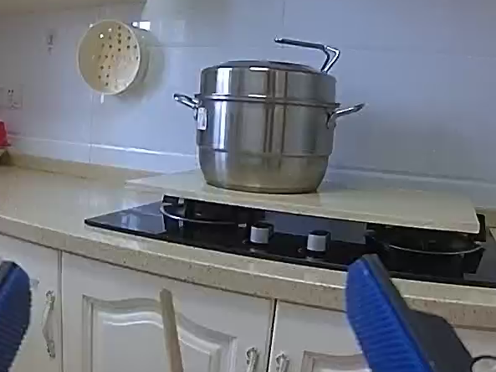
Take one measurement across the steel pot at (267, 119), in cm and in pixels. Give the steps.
True size ≈ 28.3 cm
Edge pixels: (198, 154), (335, 98)
Size in pixels = √((335 − 198)² + (154 − 98)²) = 148 px
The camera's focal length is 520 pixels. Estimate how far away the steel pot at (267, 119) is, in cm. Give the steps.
Depth = focal length × true size ÷ size in pixels = 520 × 28.3 ÷ 148 = 99.4 cm
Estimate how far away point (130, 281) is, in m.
0.819
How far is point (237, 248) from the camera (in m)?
0.830
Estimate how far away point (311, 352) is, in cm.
67.9
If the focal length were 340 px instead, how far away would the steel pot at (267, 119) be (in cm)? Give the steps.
Depth = focal length × true size ÷ size in pixels = 340 × 28.3 ÷ 148 = 65.0 cm
